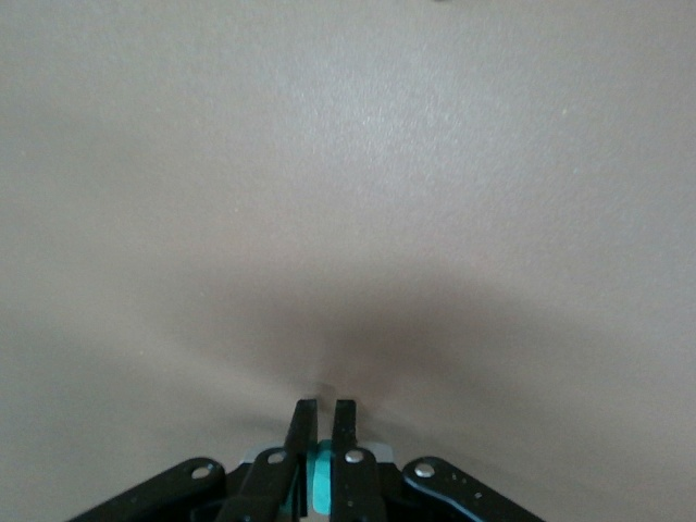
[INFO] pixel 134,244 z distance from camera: 16 cm
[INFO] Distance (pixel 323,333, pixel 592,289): 10 cm
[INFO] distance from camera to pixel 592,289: 15 cm
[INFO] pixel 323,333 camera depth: 16 cm
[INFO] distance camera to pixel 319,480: 14 cm
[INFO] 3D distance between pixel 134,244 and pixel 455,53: 14 cm
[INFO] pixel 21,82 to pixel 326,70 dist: 12 cm
